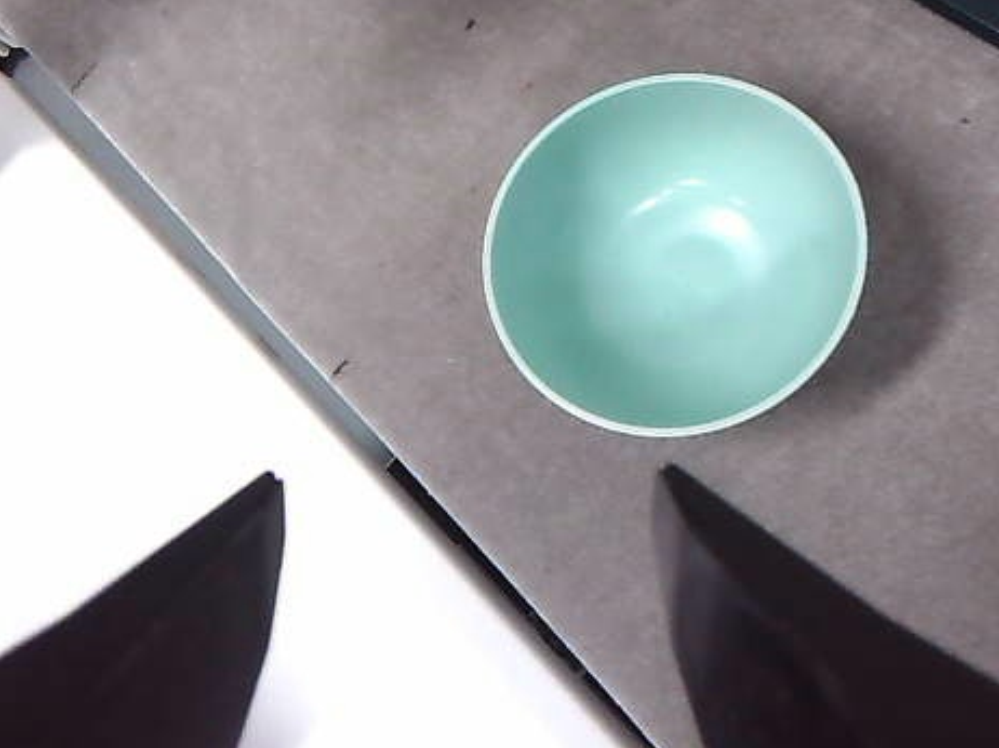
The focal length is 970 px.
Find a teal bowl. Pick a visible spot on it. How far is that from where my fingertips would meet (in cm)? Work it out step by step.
Where the fingertips would meet: at (472, 501), depth ≈ 12.3 cm
Teal bowl: at (675, 254), depth ≈ 36.1 cm
Forward = object depth − fingertip depth = 36.1 − 12.3 = 23.8 cm
Right of the fingertips ≈ 7.7 cm
Down from the fingertips ≈ -3.5 cm
Total distance = √(forward² + right² + down²) = √(23.8² + 7.7² + (-3.5)²) = 25.3 cm
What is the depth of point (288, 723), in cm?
36.4
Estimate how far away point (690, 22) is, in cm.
38.7
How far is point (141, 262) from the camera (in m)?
0.454
